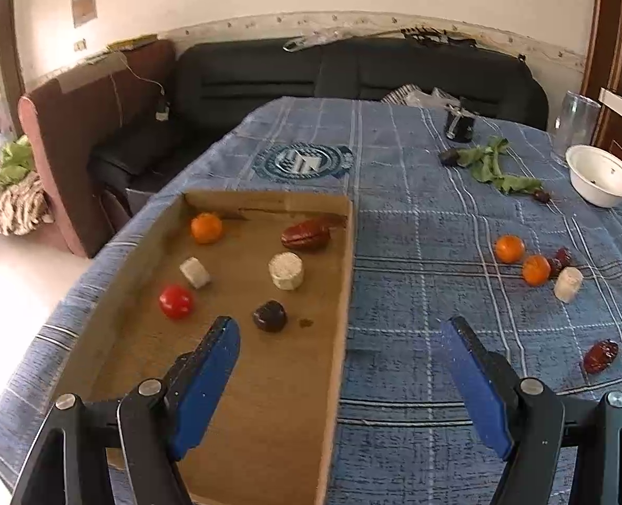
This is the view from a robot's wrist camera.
<question>What's the distance from my viewpoint to the black sofa at pixel (354, 75)?</question>
<answer>122.2 cm</answer>
<question>Is the dark red date at pixel (305, 236) further back in the scene than the shallow cardboard tray at pixel (343, 301)?</question>
<answer>Yep</answer>
<question>Tell me whether the dark round fruit at pixel (269, 315) is closer to the camera than the orange tangerine at pixel (206, 228).</question>
<answer>Yep</answer>
<question>Estimate the distance from the camera to pixel (351, 206).</question>
<answer>32.6 cm</answer>
<question>Estimate the true distance between pixel (351, 206) and the shallow cardboard tray at pixel (343, 301).</question>
<answer>11.9 cm</answer>
<question>Quick one: depth of pixel (239, 22)?</question>
<answer>138.6 cm</answer>
